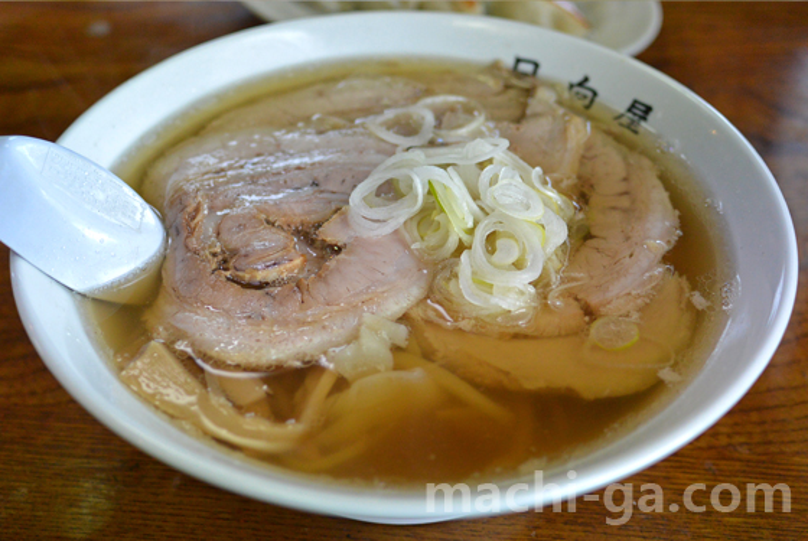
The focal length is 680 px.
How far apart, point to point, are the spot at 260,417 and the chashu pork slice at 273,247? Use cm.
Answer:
5.2 cm
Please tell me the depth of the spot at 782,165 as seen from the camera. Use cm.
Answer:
27.3 cm
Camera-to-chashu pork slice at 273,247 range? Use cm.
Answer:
20.6 cm
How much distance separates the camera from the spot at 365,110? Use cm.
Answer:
26.1 cm
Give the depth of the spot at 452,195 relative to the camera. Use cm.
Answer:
20.4 cm
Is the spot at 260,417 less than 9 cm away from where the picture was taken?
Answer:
no
